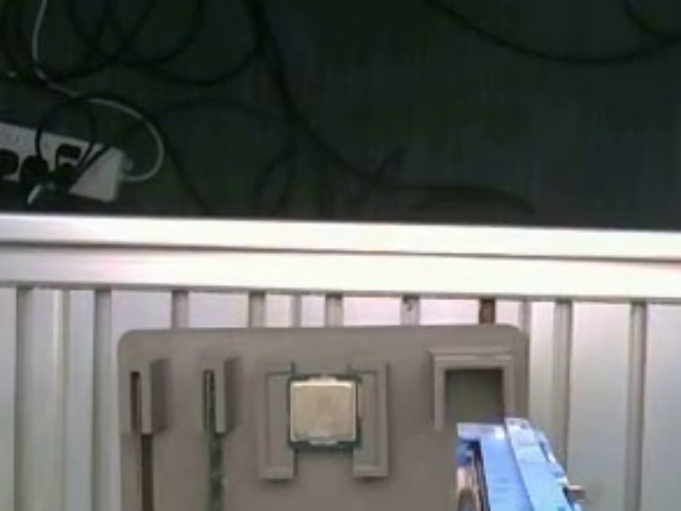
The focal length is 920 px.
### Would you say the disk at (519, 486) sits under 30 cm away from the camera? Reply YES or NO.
YES

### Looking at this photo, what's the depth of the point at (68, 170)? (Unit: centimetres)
I'd estimate 134.5 cm.

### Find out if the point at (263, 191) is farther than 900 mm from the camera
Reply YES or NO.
YES

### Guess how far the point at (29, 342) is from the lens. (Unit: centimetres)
It's 49.7 cm away.

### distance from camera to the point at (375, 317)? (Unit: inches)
Close to 18.8 in.

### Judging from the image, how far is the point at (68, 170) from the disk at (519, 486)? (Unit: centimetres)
It's about 124.6 cm.

